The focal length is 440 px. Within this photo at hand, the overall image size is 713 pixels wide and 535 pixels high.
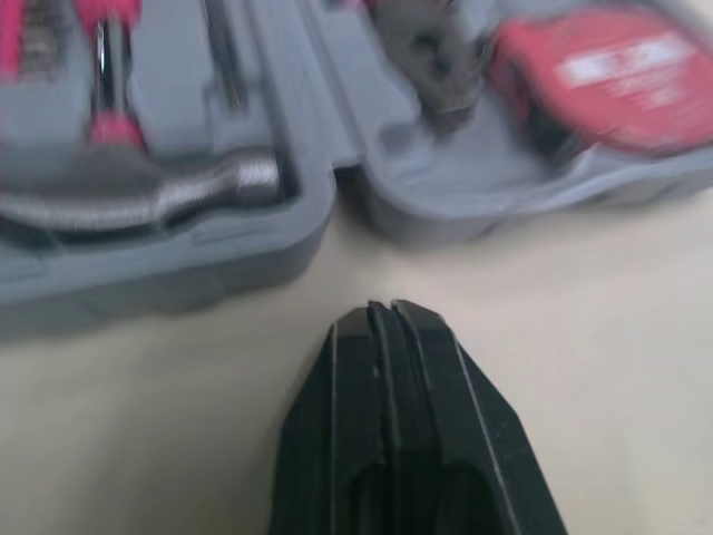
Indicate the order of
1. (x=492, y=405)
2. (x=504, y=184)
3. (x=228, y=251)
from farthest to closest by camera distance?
(x=504, y=184) > (x=228, y=251) > (x=492, y=405)

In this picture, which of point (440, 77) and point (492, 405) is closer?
point (492, 405)

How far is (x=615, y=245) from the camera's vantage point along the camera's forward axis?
115 millimetres

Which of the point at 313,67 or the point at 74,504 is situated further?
the point at 313,67

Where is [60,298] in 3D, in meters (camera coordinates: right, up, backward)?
(-0.055, -0.006, -0.080)

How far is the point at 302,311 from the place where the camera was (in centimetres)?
9.9

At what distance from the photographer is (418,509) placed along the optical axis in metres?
0.057

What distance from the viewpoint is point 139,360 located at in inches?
3.56

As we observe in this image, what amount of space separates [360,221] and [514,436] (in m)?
0.065

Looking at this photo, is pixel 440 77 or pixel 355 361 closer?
pixel 355 361

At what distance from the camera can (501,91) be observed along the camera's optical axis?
0.135 meters

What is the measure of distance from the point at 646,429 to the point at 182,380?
0.325 ft

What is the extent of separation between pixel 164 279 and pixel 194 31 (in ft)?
0.256

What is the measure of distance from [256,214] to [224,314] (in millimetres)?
24

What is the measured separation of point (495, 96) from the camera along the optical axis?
0.439 ft

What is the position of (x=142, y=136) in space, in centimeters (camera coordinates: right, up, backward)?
(-5.1, 3.1, -10.4)

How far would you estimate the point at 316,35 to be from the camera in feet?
0.419

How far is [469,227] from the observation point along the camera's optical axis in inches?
4.10

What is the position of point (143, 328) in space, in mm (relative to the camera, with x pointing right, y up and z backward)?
(-46, -13, -94)

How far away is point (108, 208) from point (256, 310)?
36mm

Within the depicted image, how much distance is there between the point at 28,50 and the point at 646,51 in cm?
17.3

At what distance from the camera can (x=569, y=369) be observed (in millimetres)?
98

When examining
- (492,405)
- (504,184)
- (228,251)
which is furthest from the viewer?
(504,184)
